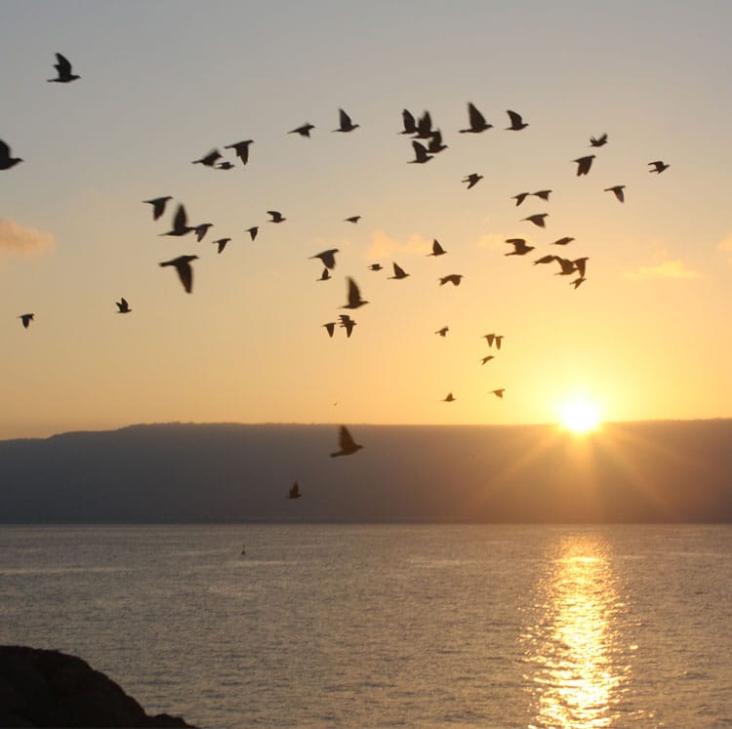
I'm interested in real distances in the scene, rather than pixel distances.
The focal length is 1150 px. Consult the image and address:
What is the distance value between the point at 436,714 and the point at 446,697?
5.99 meters

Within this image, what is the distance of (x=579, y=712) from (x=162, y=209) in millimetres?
52154

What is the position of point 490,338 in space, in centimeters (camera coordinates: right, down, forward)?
(493, -104, 4538)

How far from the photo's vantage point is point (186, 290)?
26406mm

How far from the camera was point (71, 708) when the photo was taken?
93.2ft

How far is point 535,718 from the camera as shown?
70.4m

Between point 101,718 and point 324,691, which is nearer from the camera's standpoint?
point 101,718

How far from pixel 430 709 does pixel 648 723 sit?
43.9 ft

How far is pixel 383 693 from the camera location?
7869cm

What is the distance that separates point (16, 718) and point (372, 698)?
53477mm

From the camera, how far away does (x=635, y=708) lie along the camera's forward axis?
74.8 meters

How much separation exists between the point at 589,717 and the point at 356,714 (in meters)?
14.5

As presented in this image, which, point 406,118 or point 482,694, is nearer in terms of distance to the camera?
point 406,118

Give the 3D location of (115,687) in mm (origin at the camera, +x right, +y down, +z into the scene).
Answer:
(-6615, 8536, 30281)

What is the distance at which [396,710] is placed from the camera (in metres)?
72.1

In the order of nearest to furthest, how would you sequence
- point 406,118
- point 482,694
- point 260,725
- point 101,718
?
point 101,718
point 406,118
point 260,725
point 482,694

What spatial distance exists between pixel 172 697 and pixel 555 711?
81.6 feet

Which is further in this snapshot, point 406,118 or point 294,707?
point 294,707

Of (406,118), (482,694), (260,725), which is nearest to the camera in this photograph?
(406,118)

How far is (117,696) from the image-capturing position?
29828 millimetres

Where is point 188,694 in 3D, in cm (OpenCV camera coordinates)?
(-1187, 2211, 7681)

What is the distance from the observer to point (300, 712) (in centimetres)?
7088

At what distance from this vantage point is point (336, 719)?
68938 mm
